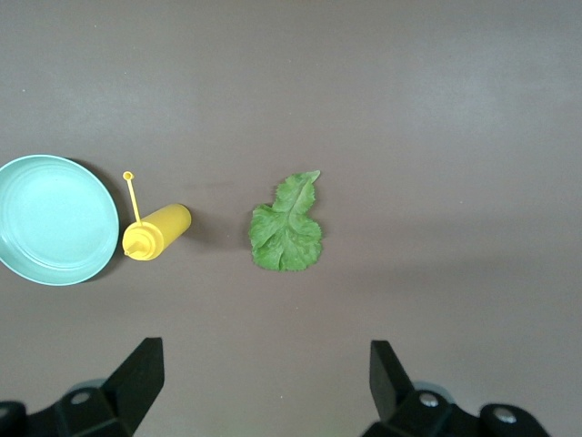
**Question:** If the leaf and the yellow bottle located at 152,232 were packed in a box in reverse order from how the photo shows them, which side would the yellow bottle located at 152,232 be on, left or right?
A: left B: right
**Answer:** B: right

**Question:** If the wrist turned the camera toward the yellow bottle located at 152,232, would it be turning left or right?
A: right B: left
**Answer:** B: left

